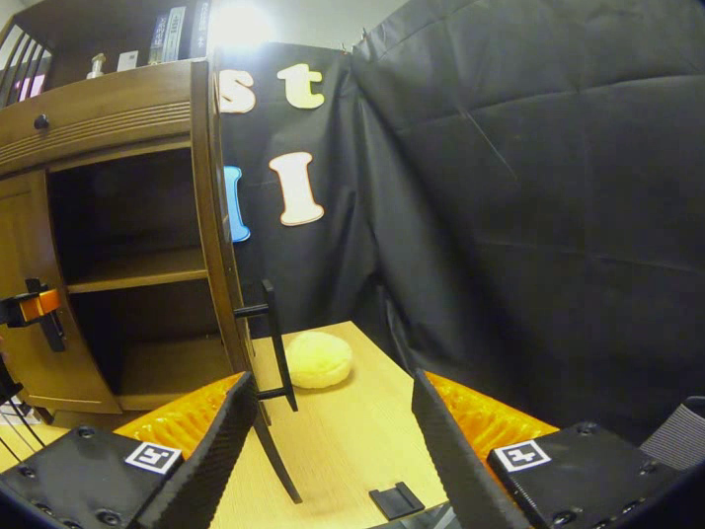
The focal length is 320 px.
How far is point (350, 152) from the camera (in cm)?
132.6
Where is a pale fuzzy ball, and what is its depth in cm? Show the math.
Pixel: (320, 356)
Edges: (287, 360), (352, 360)
Size in pixels = 352 − 287 = 65 px
Real size ≈ 14.3 cm
Depth = focal length × real size / size in pixels = 320 × 14.3 / 65 = 70.4 cm
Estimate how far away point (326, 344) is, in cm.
68.5
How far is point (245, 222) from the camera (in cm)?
115.8
